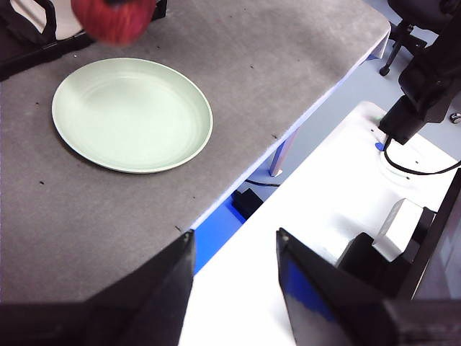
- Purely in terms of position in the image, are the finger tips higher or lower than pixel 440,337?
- higher
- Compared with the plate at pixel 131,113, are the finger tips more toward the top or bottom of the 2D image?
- bottom
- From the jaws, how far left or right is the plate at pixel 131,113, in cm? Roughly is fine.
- 14 cm left
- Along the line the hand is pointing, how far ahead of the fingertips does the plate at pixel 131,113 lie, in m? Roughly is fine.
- about 0.33 m
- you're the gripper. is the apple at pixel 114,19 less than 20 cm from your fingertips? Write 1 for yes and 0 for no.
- 0
